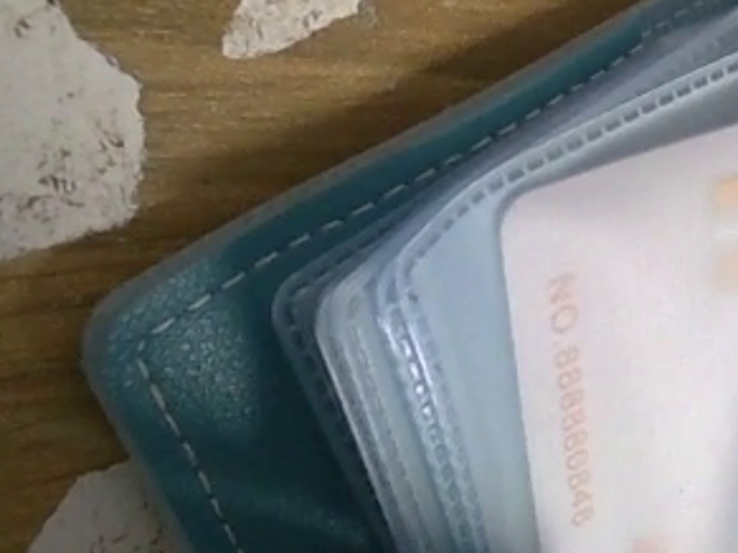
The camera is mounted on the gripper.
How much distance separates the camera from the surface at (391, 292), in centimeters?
approximately 7.5 centimeters

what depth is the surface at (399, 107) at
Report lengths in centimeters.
approximately 8.6 centimeters

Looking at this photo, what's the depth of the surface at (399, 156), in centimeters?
approximately 8.1 centimeters

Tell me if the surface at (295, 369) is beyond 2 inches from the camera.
yes

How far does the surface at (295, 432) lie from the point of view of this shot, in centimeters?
approximately 8.2 centimeters

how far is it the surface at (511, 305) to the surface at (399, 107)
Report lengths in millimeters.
approximately 19 millimeters

